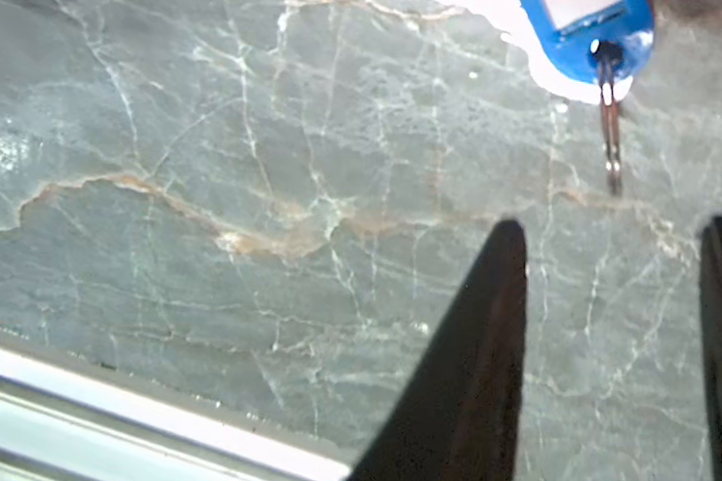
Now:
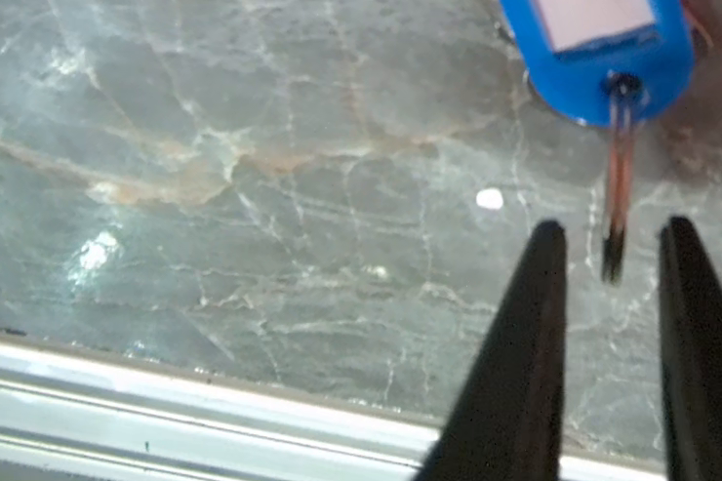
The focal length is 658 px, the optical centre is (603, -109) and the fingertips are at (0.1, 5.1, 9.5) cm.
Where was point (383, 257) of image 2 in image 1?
[429, 315]
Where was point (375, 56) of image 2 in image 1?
[458, 148]
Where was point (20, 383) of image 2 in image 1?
[89, 420]
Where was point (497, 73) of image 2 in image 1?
[541, 169]
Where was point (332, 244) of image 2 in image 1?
[392, 300]
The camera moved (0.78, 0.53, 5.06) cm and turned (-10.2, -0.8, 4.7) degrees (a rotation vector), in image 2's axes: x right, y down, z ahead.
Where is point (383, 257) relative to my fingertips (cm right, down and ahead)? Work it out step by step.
In image 1: (429, 315)
Lens distortion: small
Corrected for the turn = (429, 315) rotated by (10.2, 0.8, -4.7) degrees = (482, 175)
Disparity in x = 482 - 383 = 99 px
Pixels from centre = 482 - 603 = -121 px
Depth = (focal length * move right - pixels from centre * move ahead) / disparity = (658 * 0.78 - (-121) * 5.06) / 99 = (513.24 - (-612.26)) / 99 = 1125.5 / 99 = 11.4 cm
Right of the camera: about -3.8 cm
Down from the camera: about 6.0 cm
Offset = (right, down, depth) - fingertips = (-3.8, 6.0, 11.4) - (0.1, 5.1, 9.5) = (-3.9, 0.9, 1.9) cm
Would closing now pinch that exact spot? maybe
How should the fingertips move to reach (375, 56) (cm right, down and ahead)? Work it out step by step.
In image 1: (458, 148)
Lens distortion: small
Corrected for the turn = (458, 148) rotated by (10.2, 0.8, -4.7) degrees = (491, 30)
Disparity in x = 491 - 375 = 116 px
Pixels from centre = 491 - 603 = -112 px
Depth = (focal length * move right - pixels from centre * move ahead) / disparity = (658 * 0.78 - (-112) * 5.06) / 116 = (513.24 - (-566.72)) / 116 = 1079.96 / 116 = 9.3 cm
Right of the camera = (x - centre x) * depth / focal length = (375 - 603) * 9.3 / 658 = -3.2 cm
Down from the camera = (y - centre y) * depth / focal length = (56 - (-109)) * 9.3 / 658 = 2.3 cm
Offset = (right, down, depth) - fingertips = (-3.2, 2.3, 9.3) - (0.1, 5.1, 9.5) = (-3.3, -2.8, -0.2) cm
Would closing now pinch that exact spot? no
